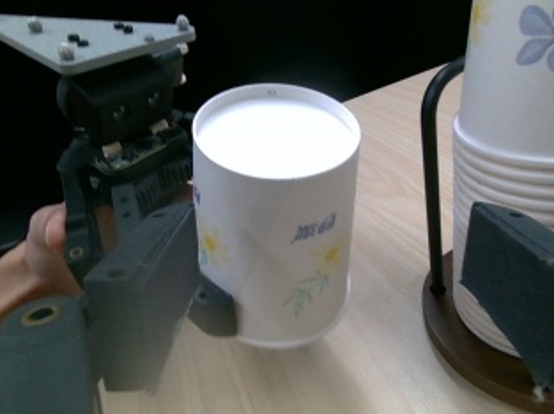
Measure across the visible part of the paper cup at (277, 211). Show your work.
Real size ≈ 9.9 cm
Edges: (277, 84), (277, 347)
Size in pixels = 347 − 84 = 263 px
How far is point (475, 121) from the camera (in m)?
0.138
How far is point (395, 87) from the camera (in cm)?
52.5
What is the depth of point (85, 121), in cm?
17.5
